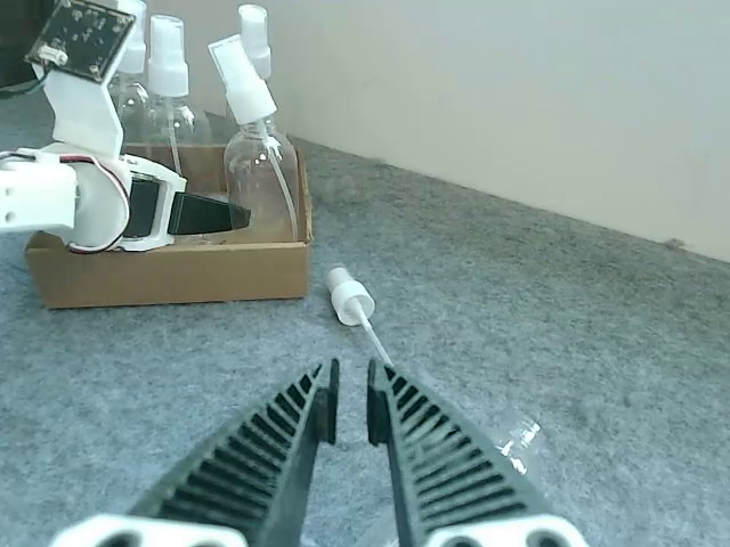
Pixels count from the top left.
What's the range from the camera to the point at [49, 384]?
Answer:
255 mm
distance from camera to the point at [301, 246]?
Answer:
300 mm
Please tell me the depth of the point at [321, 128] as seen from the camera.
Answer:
522 mm
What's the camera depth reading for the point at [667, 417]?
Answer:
269 mm
